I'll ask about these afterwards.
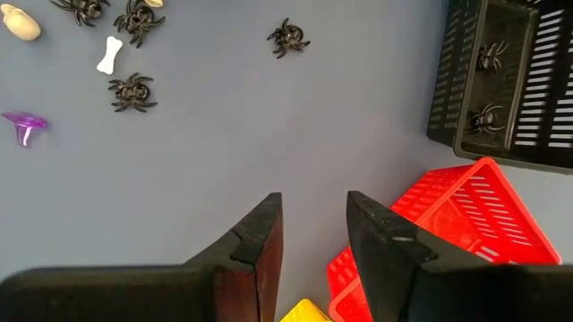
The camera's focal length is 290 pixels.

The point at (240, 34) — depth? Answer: About 21.6 cm
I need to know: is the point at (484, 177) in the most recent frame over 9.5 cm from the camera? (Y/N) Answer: Y
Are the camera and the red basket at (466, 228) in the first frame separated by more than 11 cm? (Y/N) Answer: Y
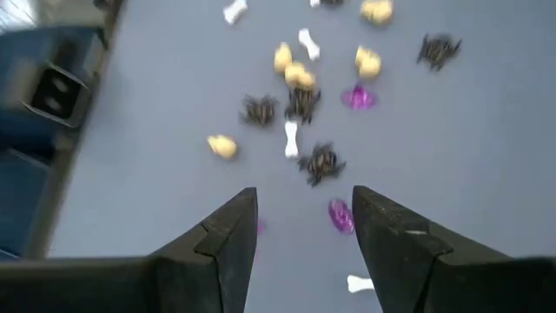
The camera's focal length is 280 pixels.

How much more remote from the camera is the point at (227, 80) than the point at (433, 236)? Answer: About 17.7 cm
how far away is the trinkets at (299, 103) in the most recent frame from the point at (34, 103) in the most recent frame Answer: About 21.3 cm
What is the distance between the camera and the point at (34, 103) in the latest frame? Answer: About 22.5 cm
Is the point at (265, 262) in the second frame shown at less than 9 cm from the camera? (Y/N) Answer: N
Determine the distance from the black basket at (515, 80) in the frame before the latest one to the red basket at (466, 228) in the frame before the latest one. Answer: About 14.1 cm
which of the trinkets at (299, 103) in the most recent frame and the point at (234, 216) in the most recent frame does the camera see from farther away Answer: The trinkets at (299, 103) in the most recent frame
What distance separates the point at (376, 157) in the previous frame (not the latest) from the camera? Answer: About 24.4 cm
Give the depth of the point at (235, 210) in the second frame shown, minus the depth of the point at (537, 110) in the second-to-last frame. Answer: -16.3 cm
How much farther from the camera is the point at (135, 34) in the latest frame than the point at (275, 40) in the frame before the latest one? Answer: 6.5 cm
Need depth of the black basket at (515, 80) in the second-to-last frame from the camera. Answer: About 25.9 cm
